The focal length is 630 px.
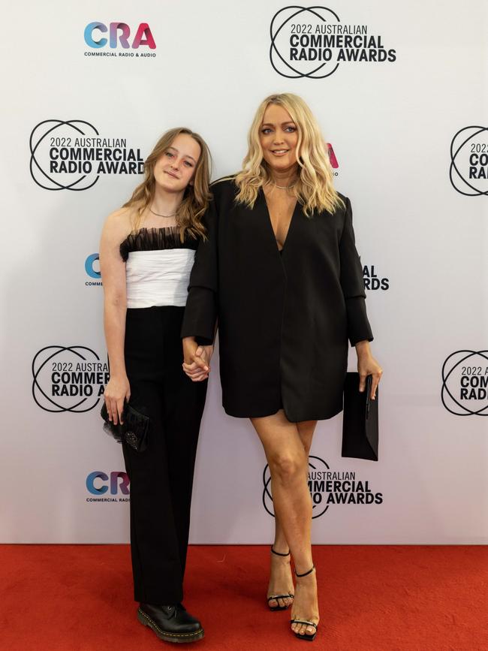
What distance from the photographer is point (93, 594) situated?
8.97 ft

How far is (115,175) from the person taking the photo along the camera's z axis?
3.10 meters

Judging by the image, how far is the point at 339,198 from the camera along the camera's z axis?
2.59 meters

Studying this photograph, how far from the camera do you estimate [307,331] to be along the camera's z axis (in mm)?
2441

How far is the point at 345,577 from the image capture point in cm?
292

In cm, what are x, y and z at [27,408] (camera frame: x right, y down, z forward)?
(-110, 42, 320)

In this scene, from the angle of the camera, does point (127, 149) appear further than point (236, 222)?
Yes

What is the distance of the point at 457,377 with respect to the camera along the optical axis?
3.25 metres

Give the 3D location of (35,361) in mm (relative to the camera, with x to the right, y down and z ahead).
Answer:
(-1051, 182, 3178)

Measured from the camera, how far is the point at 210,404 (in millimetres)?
3232

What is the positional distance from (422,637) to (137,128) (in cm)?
256

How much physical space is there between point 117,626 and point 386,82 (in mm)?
2735

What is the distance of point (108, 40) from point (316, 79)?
1.02 m

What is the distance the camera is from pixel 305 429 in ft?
8.67

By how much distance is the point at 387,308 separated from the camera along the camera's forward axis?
3.21 m

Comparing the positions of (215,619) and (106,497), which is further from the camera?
(106,497)

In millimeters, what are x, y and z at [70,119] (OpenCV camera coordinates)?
(-844, -1003, 3061)

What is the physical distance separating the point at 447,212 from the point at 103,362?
6.20ft

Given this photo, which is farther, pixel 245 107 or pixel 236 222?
pixel 245 107

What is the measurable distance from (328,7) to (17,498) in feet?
9.54

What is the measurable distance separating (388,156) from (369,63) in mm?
456
